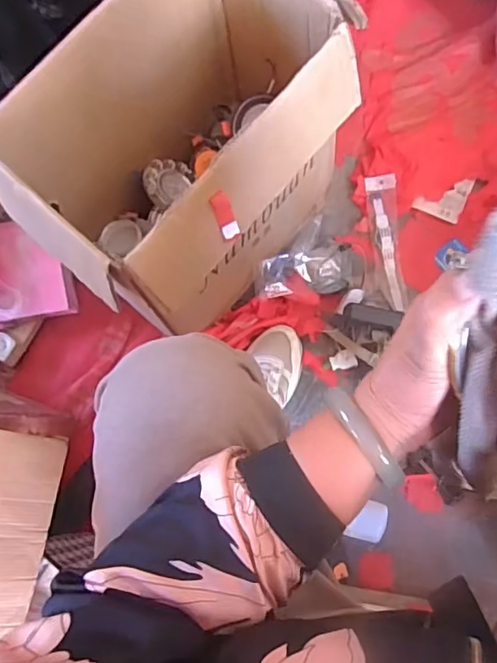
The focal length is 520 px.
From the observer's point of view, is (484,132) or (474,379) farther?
(484,132)

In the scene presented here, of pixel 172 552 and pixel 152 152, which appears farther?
pixel 152 152

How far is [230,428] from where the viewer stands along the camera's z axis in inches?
14.11

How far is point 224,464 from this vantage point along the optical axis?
31.5cm

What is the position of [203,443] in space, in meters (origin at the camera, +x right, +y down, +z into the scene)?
(-0.029, 0.077, 0.351)

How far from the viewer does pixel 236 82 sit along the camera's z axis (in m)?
0.85

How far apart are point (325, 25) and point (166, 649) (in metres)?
0.63

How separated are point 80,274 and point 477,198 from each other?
637 millimetres

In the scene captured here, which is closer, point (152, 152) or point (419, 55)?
point (152, 152)

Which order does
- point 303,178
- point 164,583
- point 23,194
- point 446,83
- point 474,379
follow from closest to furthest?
1. point 474,379
2. point 164,583
3. point 23,194
4. point 303,178
5. point 446,83

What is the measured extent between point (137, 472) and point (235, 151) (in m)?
0.36

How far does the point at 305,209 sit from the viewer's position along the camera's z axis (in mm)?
847

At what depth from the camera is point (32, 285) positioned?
865mm

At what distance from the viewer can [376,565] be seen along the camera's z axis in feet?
2.38

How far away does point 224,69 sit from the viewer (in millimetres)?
825

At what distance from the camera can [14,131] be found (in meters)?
0.63

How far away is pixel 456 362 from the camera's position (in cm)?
25.6

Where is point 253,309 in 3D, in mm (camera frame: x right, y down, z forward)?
(12, -28, 836)

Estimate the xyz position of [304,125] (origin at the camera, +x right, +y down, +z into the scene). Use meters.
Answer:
(0.069, -0.229, 0.637)

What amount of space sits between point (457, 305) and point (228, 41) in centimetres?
67.3

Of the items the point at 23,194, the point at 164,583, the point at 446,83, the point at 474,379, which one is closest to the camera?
the point at 474,379

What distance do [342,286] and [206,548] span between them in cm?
60.7

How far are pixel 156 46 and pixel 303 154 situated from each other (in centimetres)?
22.8
